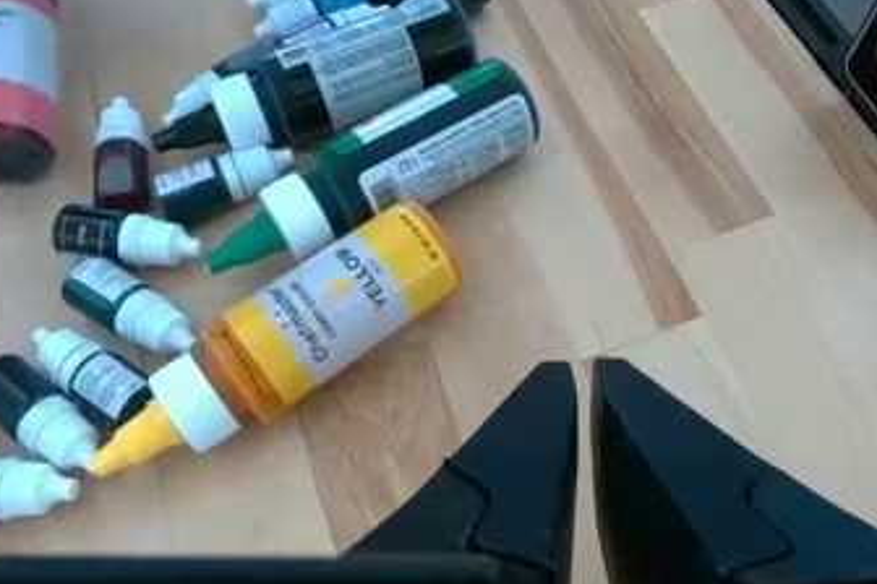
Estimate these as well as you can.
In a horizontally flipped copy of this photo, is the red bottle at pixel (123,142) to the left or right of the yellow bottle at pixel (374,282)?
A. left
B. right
B. right
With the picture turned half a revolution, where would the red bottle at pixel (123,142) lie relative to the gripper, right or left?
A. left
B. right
B. right
